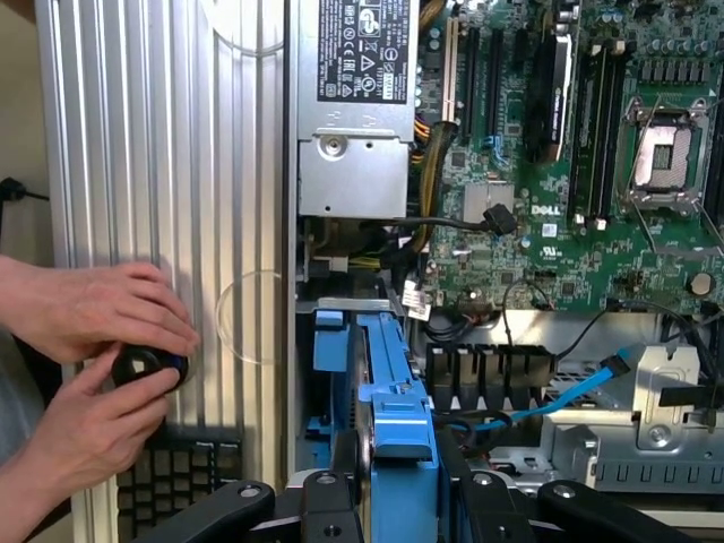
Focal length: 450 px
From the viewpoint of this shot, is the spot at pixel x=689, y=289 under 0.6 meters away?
yes
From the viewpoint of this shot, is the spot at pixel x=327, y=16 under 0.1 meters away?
no
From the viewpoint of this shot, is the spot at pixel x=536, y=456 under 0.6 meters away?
yes
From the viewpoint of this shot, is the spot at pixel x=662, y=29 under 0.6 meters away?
yes
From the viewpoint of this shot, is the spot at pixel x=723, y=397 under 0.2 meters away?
no
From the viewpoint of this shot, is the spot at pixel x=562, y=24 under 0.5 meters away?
yes
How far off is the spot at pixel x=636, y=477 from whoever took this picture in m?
0.354 meters
